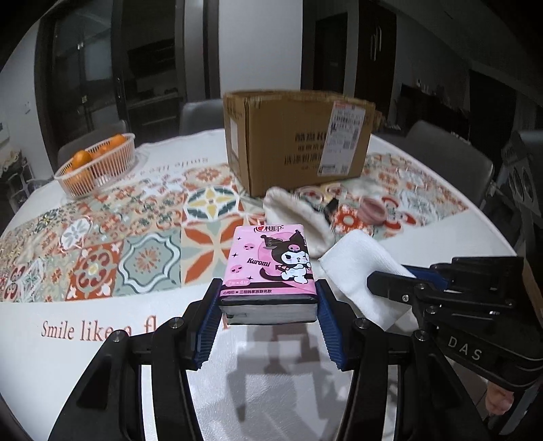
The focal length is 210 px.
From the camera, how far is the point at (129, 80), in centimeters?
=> 217.5cm.
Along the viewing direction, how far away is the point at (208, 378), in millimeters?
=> 132mm.
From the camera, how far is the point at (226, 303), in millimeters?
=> 101mm.
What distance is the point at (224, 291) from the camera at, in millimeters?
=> 105mm.
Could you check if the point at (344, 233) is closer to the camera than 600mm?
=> Yes.
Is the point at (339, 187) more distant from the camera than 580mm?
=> No.
